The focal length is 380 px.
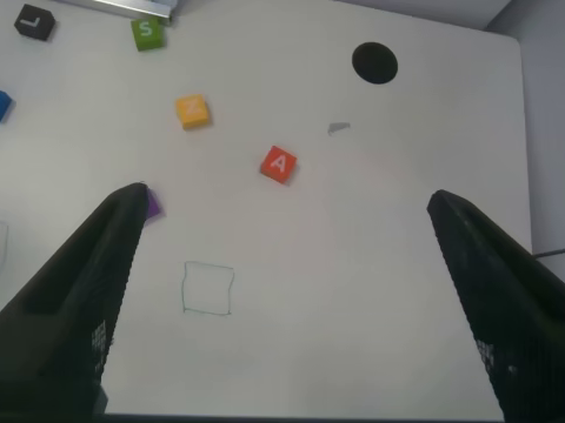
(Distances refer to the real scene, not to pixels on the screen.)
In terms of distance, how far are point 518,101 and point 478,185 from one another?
13.7 centimetres

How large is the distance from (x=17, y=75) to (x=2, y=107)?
1.73 inches

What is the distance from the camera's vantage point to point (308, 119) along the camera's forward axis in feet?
1.47

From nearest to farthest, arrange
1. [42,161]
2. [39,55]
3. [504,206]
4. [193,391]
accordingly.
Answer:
[193,391] < [42,161] < [39,55] < [504,206]

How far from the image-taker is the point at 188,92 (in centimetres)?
42.7

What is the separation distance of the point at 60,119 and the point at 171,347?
266 millimetres

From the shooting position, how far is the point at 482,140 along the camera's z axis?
483 mm

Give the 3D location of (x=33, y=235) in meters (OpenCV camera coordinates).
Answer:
(-0.246, 0.024, 0.360)

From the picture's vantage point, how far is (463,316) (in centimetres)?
42.2

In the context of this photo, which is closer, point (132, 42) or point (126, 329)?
point (126, 329)

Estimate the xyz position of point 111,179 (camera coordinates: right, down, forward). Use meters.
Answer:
(-0.179, -0.034, 0.387)

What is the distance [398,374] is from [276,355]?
12.8cm

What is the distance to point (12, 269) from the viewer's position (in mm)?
349

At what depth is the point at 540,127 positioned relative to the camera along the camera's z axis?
1.588ft

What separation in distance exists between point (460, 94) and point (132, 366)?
49.1 centimetres

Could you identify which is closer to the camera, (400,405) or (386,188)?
(400,405)

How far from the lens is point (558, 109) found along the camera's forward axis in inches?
18.23

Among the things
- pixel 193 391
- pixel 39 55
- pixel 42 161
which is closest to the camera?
pixel 193 391

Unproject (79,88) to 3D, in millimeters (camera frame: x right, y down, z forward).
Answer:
(-222, -135, 404)

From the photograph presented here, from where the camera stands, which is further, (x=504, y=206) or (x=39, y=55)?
(x=504, y=206)

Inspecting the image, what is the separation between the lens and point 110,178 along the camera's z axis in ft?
1.27

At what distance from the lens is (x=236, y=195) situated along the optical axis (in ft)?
1.34

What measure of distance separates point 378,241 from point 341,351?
124 mm
